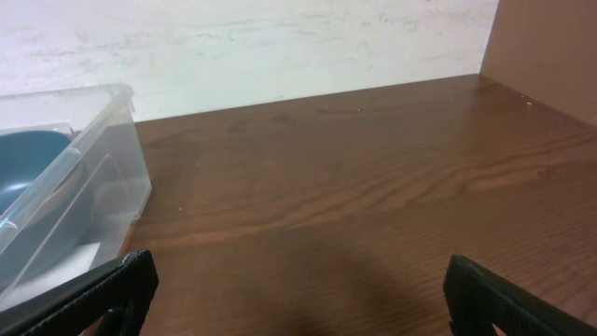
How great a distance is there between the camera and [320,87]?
62.5cm

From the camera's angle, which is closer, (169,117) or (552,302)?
(552,302)

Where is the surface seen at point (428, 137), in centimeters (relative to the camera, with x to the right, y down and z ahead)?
(20.6, -4.5, 46.8)

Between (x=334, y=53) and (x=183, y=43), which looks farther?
(x=334, y=53)

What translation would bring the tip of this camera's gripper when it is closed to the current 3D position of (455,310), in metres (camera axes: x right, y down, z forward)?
(0.047, 0.008, -0.006)

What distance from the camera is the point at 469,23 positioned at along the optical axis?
2.005 feet

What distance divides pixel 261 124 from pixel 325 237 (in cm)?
28.3

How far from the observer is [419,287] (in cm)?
26.5

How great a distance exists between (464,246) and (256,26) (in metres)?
0.47

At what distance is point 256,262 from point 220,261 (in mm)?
36

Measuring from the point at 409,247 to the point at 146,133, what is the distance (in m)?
0.47

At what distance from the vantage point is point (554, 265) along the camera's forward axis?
0.895ft

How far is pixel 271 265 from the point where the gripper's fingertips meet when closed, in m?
0.21

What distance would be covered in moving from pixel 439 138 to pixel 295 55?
11.94 inches

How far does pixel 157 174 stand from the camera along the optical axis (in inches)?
17.25

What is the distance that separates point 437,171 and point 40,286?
0.42 metres

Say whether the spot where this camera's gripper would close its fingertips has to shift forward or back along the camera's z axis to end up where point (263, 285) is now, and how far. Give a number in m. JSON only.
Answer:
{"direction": "forward", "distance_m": 0.183}

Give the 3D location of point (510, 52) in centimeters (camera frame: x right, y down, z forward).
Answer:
(42.3, -22.4, 59.0)

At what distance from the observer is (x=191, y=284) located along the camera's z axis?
0.28 metres

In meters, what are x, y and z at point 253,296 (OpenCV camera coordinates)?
(-0.038, 0.116, 0.269)

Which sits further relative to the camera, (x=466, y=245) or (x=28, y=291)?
(x=466, y=245)

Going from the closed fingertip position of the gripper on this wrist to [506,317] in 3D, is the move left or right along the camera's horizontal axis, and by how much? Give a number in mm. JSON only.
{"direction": "right", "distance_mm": 48}

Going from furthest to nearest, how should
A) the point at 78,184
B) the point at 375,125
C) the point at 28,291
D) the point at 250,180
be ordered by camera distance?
the point at 375,125 > the point at 250,180 > the point at 78,184 > the point at 28,291

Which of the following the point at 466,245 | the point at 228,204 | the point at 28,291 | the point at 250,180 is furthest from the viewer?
the point at 250,180

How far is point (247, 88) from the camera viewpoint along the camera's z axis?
1.960ft

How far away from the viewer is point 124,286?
0.263 feet

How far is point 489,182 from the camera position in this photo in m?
0.37
